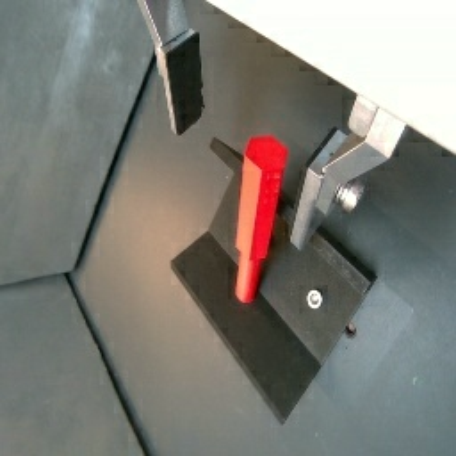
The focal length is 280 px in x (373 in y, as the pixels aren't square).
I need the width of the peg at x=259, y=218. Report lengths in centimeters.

2.2

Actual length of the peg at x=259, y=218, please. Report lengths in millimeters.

101

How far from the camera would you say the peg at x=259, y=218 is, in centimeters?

15.0

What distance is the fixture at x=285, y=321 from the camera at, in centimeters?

20.2

